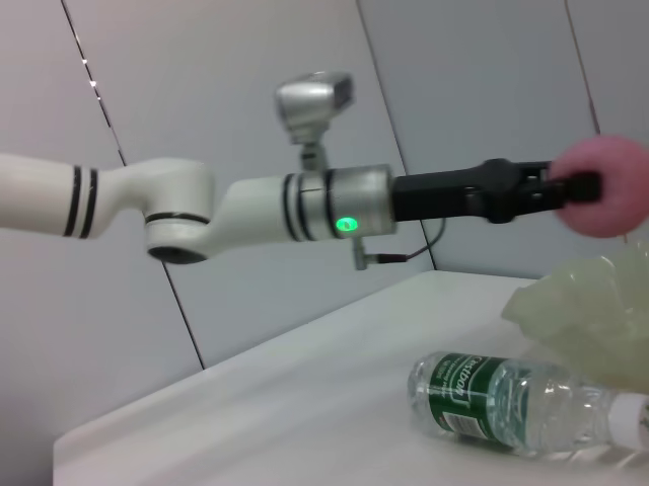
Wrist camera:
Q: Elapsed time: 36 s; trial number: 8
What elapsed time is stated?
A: The stated elapsed time is 36 seconds.
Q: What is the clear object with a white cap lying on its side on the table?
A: A plastic water bottle
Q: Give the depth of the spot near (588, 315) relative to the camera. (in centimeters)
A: 57.2 cm
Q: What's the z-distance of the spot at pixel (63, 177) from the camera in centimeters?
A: 49.7 cm
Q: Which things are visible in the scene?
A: Robot arm, gripper, round pink object, bottle, translucent bag-like item, white table, grey panels
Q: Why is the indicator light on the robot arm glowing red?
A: It is glowing green, not red.
